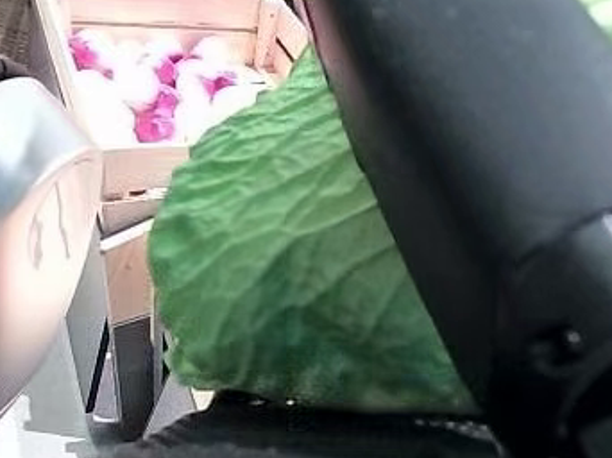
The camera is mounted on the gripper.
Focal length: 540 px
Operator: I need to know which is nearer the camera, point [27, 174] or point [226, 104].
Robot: Point [27, 174]
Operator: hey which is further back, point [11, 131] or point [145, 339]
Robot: Point [145, 339]
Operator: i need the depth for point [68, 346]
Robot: 97.1 cm
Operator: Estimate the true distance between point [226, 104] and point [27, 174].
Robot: 69.9 cm
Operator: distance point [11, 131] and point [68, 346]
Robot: 82.9 cm
